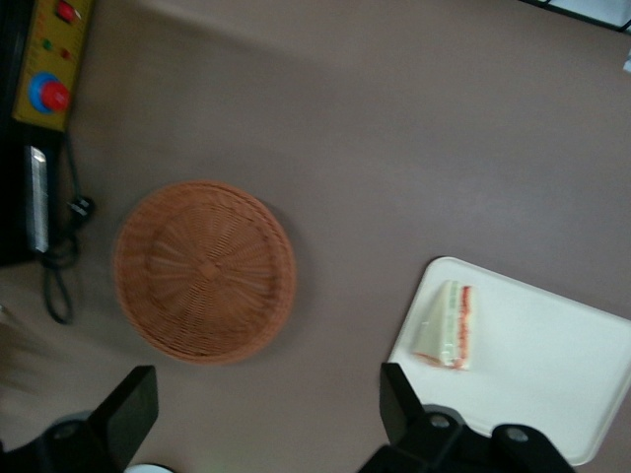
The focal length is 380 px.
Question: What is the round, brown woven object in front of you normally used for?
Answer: It is normally used for holding or serving things such as bread or fruit.

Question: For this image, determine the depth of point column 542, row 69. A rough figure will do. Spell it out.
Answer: five hundred eighty-two millimetres

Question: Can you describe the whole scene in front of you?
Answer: I'm looking down at a plain greyish-brown surface with a round wicker basket on it and a white tray to the right holding a wedge-shaped item that looks like a sandwich. At the upper left is a black device with a yellow panel, a red button with a blue surround and a coiled black cable. My black gripper fingers are visible along the bottom edge.

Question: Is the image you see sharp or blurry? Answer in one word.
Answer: Blurry

